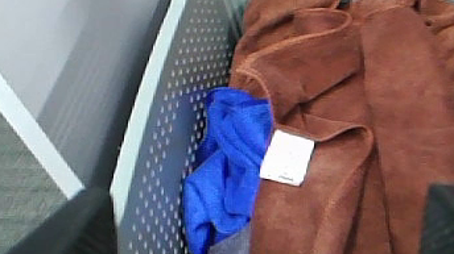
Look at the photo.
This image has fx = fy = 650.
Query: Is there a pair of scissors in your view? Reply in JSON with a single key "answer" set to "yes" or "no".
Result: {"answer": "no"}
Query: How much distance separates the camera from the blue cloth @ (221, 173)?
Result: 0.450 meters
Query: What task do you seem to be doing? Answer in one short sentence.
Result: I seem to be handling cloths in a container with perforated sides, perhaps loading or unloading them.
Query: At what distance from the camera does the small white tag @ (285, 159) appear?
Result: 0.405 meters
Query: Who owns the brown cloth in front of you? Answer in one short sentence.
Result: I can't tell from the photo who owns the brown cloth.
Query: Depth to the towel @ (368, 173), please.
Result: 0.399 meters
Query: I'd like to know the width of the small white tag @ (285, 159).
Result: 0.027 meters
